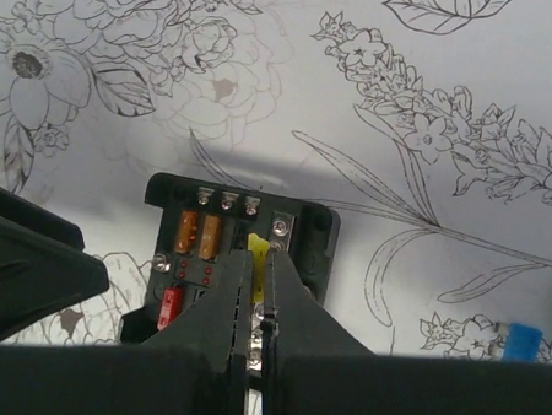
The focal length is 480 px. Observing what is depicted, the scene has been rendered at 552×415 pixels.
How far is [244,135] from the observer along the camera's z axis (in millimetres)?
248

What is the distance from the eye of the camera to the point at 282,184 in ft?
0.792

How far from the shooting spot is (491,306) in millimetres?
215

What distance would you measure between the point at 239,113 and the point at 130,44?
0.258 ft

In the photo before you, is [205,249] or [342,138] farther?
[342,138]

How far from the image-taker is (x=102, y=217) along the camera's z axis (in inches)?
10.49

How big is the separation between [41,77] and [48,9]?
0.139ft

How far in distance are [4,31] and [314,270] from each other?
0.243 m

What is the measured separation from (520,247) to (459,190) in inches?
1.40

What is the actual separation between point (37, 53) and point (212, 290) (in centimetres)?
24.7

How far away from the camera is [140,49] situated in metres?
0.266

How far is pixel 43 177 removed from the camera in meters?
0.278

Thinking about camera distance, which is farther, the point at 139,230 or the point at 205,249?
the point at 139,230

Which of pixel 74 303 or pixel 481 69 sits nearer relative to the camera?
pixel 74 303

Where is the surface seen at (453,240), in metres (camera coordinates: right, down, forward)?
(0.080, 0.015, 0.220)

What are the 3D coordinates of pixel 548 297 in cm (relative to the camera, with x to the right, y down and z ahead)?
(11.8, 3.9, 20.9)

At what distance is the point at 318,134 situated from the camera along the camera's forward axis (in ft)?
0.783

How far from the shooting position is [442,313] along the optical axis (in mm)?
220

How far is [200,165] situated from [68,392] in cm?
22.6

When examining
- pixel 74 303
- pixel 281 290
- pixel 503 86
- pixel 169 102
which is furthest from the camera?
pixel 169 102

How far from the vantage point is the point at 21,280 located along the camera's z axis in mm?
179

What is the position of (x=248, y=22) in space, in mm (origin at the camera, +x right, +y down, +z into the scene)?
(-15, -97, 251)

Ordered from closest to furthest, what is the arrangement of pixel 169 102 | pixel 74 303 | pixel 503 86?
1. pixel 74 303
2. pixel 503 86
3. pixel 169 102
